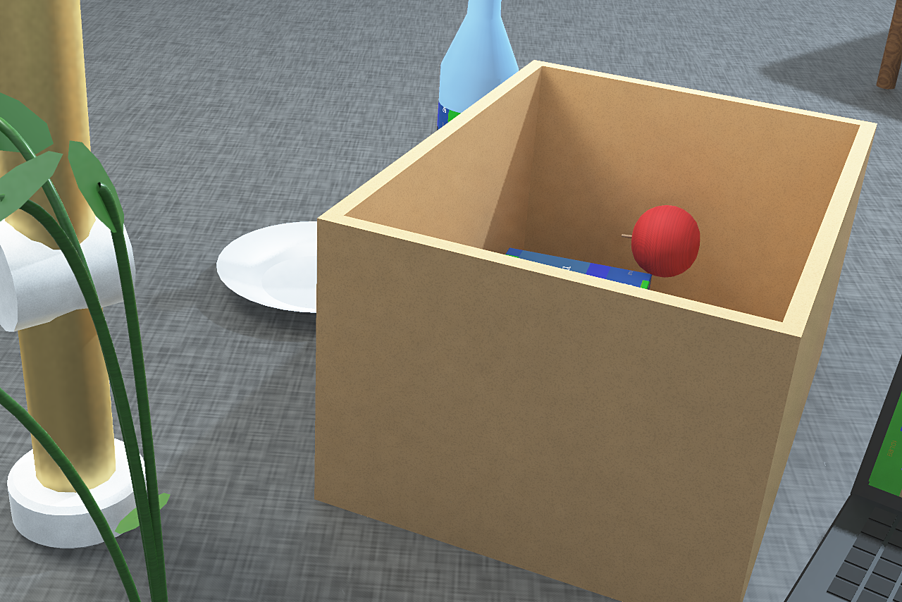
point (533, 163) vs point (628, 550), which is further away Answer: Farther: point (533, 163)
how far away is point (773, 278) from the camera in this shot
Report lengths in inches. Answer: It's about 41.6 inches away.
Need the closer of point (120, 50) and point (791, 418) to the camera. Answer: Point (791, 418) sits closer.
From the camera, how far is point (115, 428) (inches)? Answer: Estimated at 35.9 inches.
